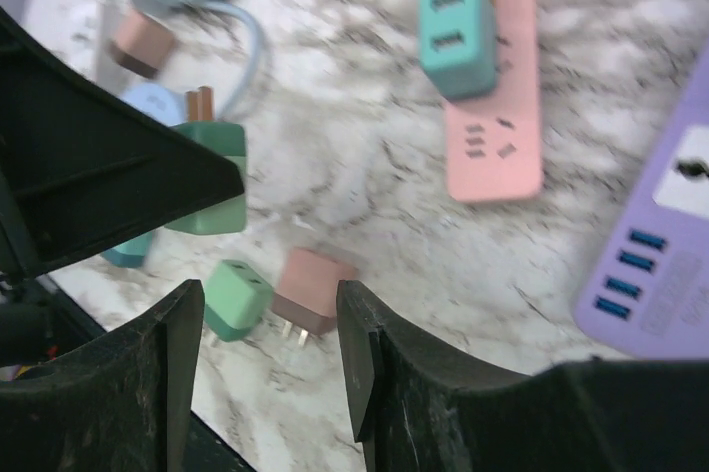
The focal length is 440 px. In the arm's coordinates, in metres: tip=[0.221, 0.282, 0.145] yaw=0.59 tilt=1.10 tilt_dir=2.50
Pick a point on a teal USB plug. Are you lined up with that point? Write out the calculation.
Teal USB plug: at (457, 27)
Spot straight below the gripper: (399, 287)
Gap right in the picture ≈ 0.056 m
Gap up in the picture ≈ 0.108 m
Picture right, in the arm's axes = (cos(yaw), sin(yaw)) = (cos(0.59), sin(0.59)) = (0.831, 0.556)
Picture up, in the arm's axes = (-sin(yaw), cos(yaw)) = (-0.556, 0.831)
Move = gap right * picture right + gap up * picture up = 0.056 * (0.831, 0.556) + 0.108 * (-0.556, 0.831) = (-0.014, 0.121) m
New position = tip + move = (0.221, 0.282) + (-0.014, 0.121) = (0.207, 0.403) m
Distance to move = sqrt((-0.014)^2 + 0.121^2) = 0.122 m
Lined up (within 0.02 m)? 0.122 >= 0.02, so no
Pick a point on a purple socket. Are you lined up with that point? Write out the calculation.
Purple socket: at (645, 299)
Spot straight below the gripper: (399, 287)
Gap right in the picture ≈ 0.114 m
Gap up in the picture ≈ -0.005 m
Picture right, in the arm's axes = (cos(yaw), sin(yaw)) = (cos(0.59), sin(0.59)) = (0.831, 0.556)
Picture up, in the arm's axes = (-sin(yaw), cos(yaw)) = (-0.556, 0.831)
Move = gap right * picture right + gap up * picture up = 0.114 * (0.831, 0.556) + (-0.005) * (-0.556, 0.831) = (0.098, 0.059) m
New position = tip + move = (0.221, 0.282) + (0.098, 0.059) = (0.319, 0.341) m
Distance to move = sqrt(0.098^2 + 0.059^2) = 0.114 m
Lined up (within 0.02 m)? 0.114 >= 0.02, so no
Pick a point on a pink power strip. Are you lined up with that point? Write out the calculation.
Pink power strip: at (495, 172)
Spot straight below the gripper: (399, 287)
Gap right in the picture ≈ 0.060 m
Gap up in the picture ≈ 0.056 m
Picture right, in the arm's axes = (cos(yaw), sin(yaw)) = (cos(0.59), sin(0.59)) = (0.831, 0.556)
Picture up, in the arm's axes = (-sin(yaw), cos(yaw)) = (-0.556, 0.831)
Move = gap right * picture right + gap up * picture up = 0.060 * (0.831, 0.556) + 0.056 * (-0.556, 0.831) = (0.019, 0.080) m
New position = tip + move = (0.221, 0.282) + (0.019, 0.080) = (0.240, 0.362) m
Distance to move = sqrt(0.019^2 + 0.080^2) = 0.082 m
Lined up (within 0.02 m)? 0.082 >= 0.02, so no
